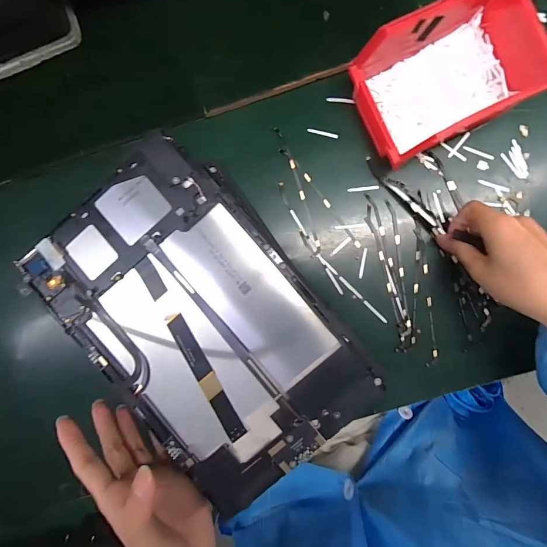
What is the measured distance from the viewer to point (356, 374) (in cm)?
23.1

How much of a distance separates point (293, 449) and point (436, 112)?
12.70 inches

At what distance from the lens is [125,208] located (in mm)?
242

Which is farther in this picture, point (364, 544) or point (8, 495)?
point (8, 495)

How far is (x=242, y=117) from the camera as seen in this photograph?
0.350 m

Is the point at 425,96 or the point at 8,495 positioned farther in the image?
the point at 8,495

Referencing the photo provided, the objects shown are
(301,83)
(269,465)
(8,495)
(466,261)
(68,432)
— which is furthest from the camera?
(8,495)

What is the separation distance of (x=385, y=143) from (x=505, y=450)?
378 mm

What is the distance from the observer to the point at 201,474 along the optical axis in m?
0.243

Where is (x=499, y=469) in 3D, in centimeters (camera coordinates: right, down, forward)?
(25.6, 22.2, 38.1)

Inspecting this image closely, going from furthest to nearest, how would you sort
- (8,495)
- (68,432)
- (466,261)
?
(8,495)
(466,261)
(68,432)

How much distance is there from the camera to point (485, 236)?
0.918ft

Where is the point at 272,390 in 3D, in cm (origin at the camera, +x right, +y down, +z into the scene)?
(-0.1, 8.0, 23.2)

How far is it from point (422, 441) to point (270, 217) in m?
0.330

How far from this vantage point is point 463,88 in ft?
1.034

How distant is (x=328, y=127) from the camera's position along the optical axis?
0.353 metres

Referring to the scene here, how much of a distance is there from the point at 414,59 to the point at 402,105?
44 mm

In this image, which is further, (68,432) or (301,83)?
(301,83)

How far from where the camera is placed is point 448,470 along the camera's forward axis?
1.235ft

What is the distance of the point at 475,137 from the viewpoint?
340 mm

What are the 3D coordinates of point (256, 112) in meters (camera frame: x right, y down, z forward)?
(-0.017, -0.168, 0.352)

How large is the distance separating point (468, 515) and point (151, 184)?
37.7 centimetres

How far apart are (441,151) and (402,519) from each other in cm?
34.9
